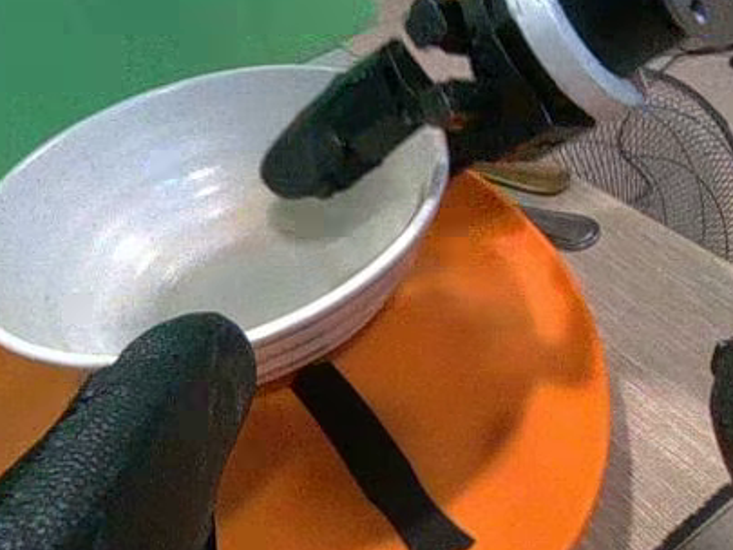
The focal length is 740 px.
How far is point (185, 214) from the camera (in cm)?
30.4
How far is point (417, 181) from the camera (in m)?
0.258
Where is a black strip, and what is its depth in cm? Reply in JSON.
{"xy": [373, 467], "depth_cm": 24.1}
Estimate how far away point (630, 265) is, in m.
0.305
